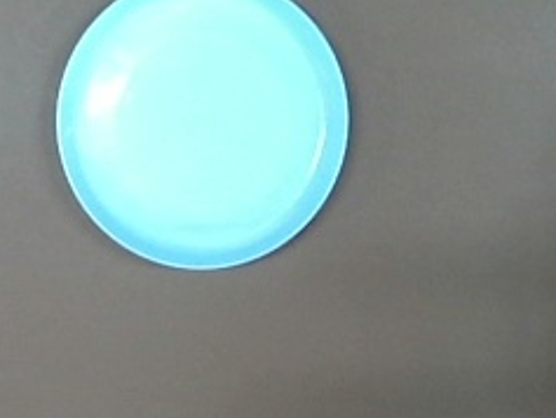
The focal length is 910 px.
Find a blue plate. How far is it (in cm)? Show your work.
Location: (205, 97)
Opposite edges: (57, 120), (348, 120)
Span in the image = 348 - 57 = 291 px
True span ≈ 18.5 cm
Depth = focal length * true span / span in the image = 910 * 18.5 / 291 = 57.9 cm
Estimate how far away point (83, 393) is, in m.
0.627
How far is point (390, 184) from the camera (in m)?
0.598
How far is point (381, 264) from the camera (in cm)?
60.7
